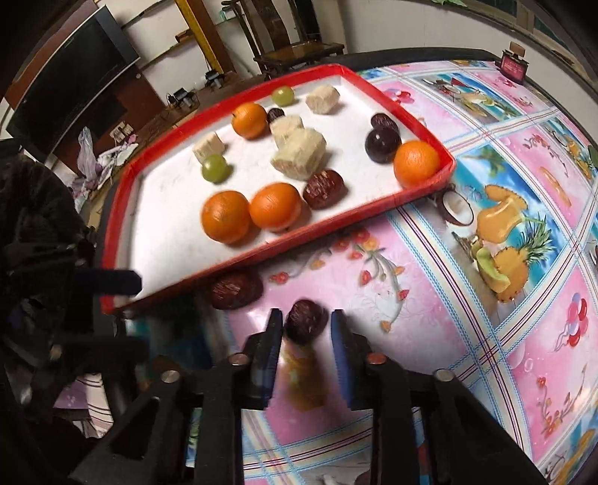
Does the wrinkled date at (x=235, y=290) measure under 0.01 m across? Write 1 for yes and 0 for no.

0

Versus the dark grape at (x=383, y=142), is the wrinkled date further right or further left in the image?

left

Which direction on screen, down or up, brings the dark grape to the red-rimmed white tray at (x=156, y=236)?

down

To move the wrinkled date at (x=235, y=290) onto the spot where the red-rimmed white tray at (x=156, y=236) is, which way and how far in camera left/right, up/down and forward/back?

left by 0.10 m, then up by 0.04 m, then forward by 0.05 m

